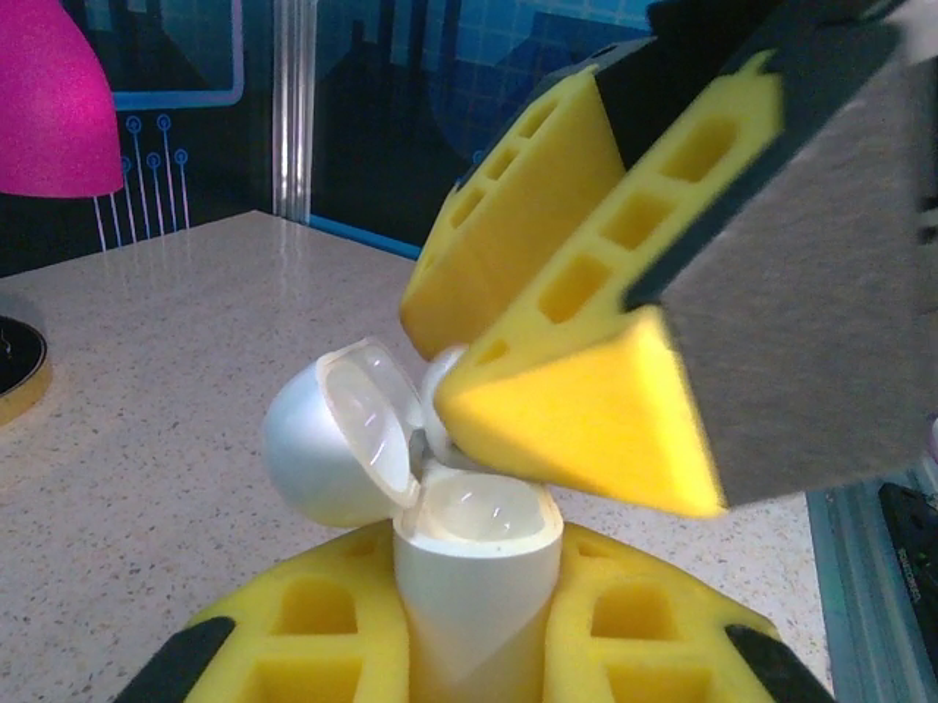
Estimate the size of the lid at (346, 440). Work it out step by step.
Real size ≈ 2.0 cm
Edge pixels: (315, 362), (378, 520)
Apparent size = √((378 − 315)² + (520 − 362)²) = 170 px
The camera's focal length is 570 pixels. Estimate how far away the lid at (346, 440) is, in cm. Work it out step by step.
Depth = focal length × real size / apparent size = 570 × 2.0 / 170 = 6.7 cm
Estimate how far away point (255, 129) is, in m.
0.74
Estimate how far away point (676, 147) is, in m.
0.07
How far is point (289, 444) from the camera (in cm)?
6.2
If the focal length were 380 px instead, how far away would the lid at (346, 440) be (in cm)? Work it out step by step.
Depth = focal length × real size / apparent size = 380 × 2.0 / 170 = 4.5 cm
